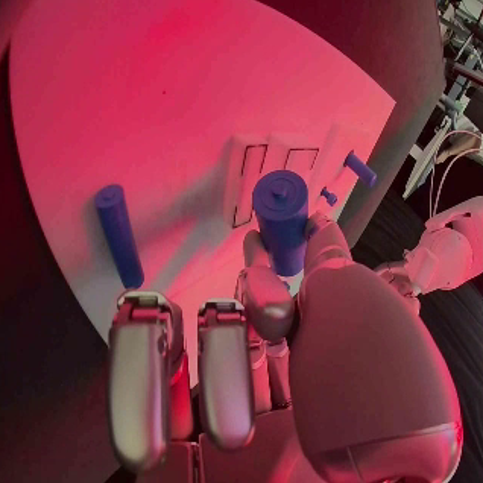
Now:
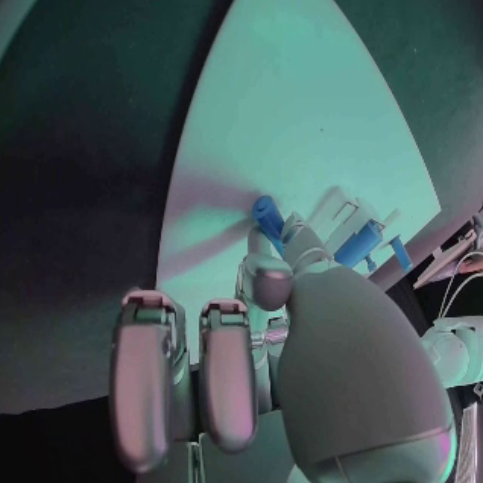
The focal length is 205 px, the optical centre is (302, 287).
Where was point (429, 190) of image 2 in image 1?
[368, 85]
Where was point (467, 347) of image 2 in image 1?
[466, 236]
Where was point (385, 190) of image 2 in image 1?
[303, 108]
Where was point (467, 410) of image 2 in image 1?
out of view
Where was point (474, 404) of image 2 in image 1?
out of view
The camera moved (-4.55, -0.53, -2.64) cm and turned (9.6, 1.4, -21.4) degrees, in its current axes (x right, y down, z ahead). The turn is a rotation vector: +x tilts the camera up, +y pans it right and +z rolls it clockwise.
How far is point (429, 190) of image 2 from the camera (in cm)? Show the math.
In image 1: (368, 85)
Lens distortion: too large to triangulate
Estimated depth ≈ 22.4 cm
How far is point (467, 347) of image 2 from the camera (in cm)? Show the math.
In image 1: (466, 236)
Lens distortion: too large to triangulate
Estimated depth ≈ 30.6 cm
